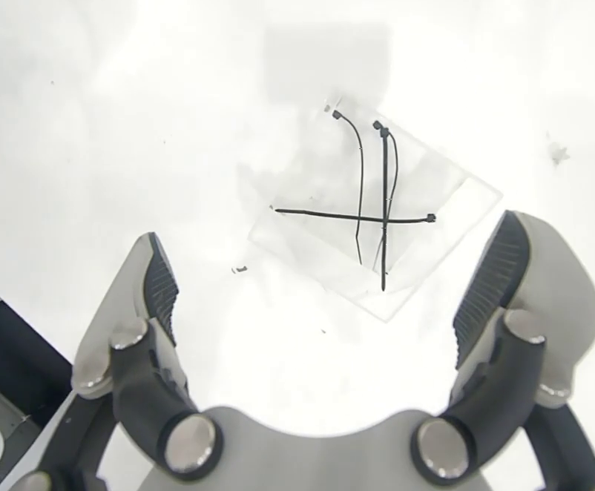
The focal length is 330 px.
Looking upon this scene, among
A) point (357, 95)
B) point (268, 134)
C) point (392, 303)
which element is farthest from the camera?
point (392, 303)

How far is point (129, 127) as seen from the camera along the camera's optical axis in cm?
21.0

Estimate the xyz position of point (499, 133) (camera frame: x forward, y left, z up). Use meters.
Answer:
(0.165, -0.109, 0.061)

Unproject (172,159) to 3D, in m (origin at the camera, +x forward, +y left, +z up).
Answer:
(0.214, 0.080, 0.057)

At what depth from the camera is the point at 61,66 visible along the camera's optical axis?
0.661 ft

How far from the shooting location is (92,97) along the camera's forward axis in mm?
206

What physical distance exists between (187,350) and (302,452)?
248mm

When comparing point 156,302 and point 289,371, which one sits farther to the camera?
point 289,371

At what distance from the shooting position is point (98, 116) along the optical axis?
8.33 inches

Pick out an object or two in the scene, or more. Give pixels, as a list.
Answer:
- zip ties (388, 196)
- clear sheet (446, 193)

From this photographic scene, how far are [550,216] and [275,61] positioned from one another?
178mm

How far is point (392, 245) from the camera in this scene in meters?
0.206

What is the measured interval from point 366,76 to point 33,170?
0.773 ft

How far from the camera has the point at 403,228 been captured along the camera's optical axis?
200 mm

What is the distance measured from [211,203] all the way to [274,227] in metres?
0.045

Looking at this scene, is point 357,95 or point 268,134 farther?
point 268,134

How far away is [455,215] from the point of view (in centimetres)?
18.9

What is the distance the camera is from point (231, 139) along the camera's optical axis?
0.653ft
